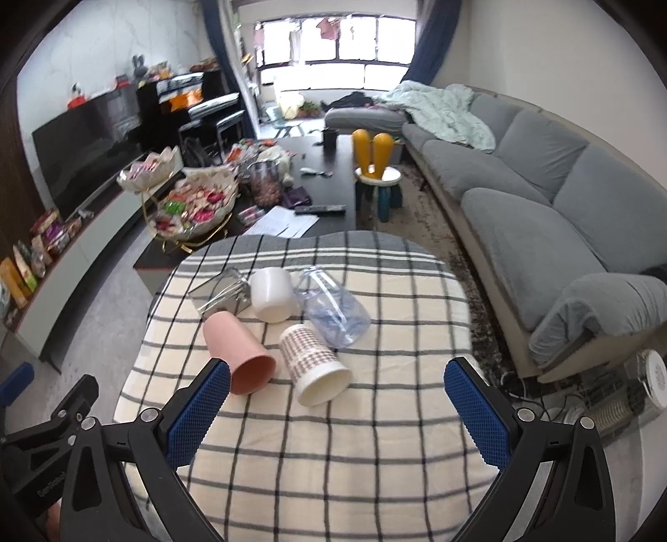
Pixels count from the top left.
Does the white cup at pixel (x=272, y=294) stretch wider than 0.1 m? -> No
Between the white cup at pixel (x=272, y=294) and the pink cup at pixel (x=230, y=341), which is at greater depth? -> white cup
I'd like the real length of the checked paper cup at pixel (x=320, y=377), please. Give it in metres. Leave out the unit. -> 0.105
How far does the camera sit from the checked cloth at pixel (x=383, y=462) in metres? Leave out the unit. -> 0.259
